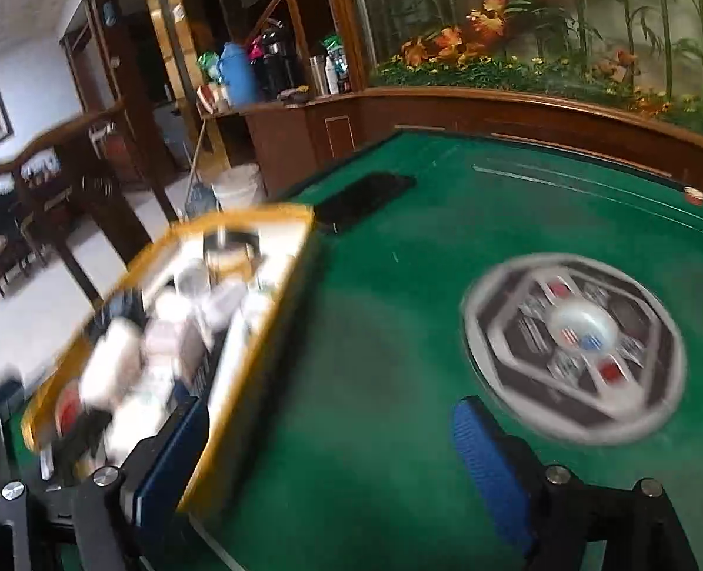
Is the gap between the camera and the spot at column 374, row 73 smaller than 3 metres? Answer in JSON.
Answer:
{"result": true}
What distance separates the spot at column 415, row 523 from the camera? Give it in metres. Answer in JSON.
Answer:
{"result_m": 0.155}
